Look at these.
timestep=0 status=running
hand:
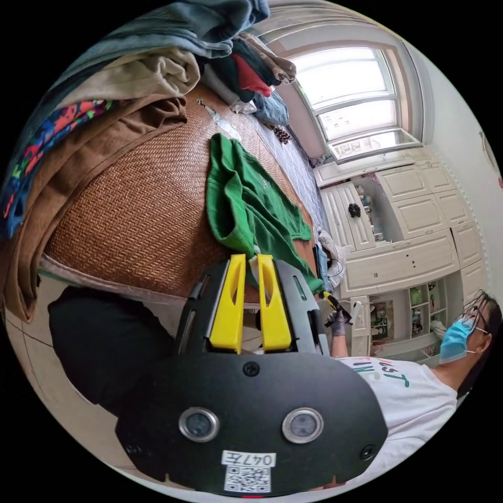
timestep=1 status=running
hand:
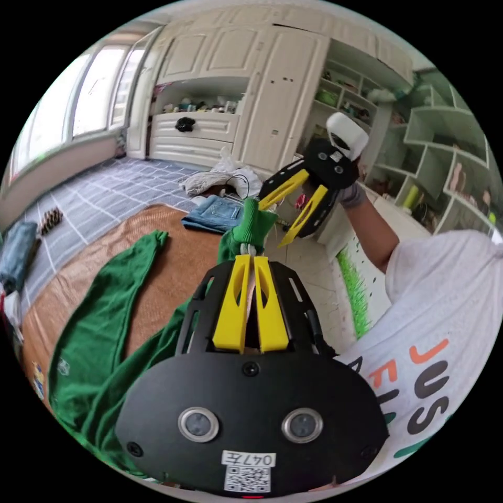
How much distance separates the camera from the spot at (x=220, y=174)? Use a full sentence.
The estimated depth of the spot at (x=220, y=174) from the camera is 1.56 m.
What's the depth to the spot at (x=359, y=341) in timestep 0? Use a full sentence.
The spot at (x=359, y=341) in timestep 0 is at a depth of 2.04 m.
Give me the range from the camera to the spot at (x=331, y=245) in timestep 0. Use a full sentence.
The spot at (x=331, y=245) in timestep 0 is at a depth of 2.14 m.
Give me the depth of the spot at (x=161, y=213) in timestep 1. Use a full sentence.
By my estimate, the spot at (x=161, y=213) in timestep 1 is 1.07 m from the camera.
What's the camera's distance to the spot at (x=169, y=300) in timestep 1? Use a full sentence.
The picture puts the spot at (x=169, y=300) in timestep 1 at a depth of 0.59 m.
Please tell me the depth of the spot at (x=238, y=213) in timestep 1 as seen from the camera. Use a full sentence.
The range from the camera to the spot at (x=238, y=213) in timestep 1 is 1.30 m.
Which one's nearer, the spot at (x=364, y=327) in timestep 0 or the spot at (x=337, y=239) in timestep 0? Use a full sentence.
Between the spot at (x=337, y=239) in timestep 0 and the spot at (x=364, y=327) in timestep 0, the nearer to the camera turns out to be the spot at (x=364, y=327) in timestep 0.
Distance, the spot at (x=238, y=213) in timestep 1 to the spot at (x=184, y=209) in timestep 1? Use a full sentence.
The direct distance between the spot at (x=238, y=213) in timestep 1 and the spot at (x=184, y=209) in timestep 1 works out to 0.49 m.
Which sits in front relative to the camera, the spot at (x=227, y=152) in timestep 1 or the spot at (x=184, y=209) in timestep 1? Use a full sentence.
Between the spot at (x=184, y=209) in timestep 1 and the spot at (x=227, y=152) in timestep 1, the nearer to the camera turns out to be the spot at (x=184, y=209) in timestep 1.
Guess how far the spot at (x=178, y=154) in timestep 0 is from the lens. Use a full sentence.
The camera depth at the spot at (x=178, y=154) in timestep 0 is 0.29 m.
